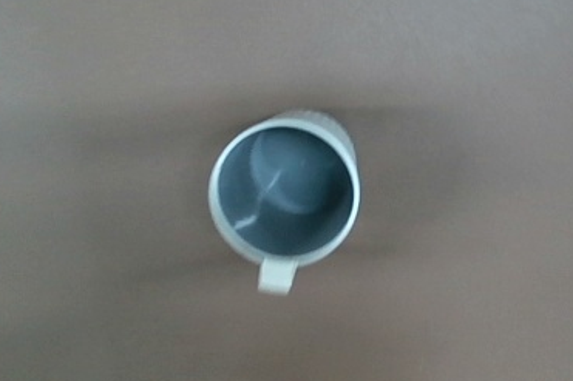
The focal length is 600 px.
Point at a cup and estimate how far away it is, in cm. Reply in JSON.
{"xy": [284, 179], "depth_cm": 42.3}
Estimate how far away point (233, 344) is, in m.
0.448
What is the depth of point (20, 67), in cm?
40.8
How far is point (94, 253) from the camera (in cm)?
43.4
